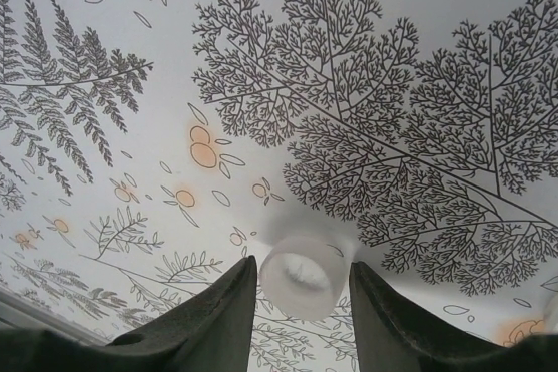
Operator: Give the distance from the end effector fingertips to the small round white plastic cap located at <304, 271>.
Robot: Approx. 0.6cm
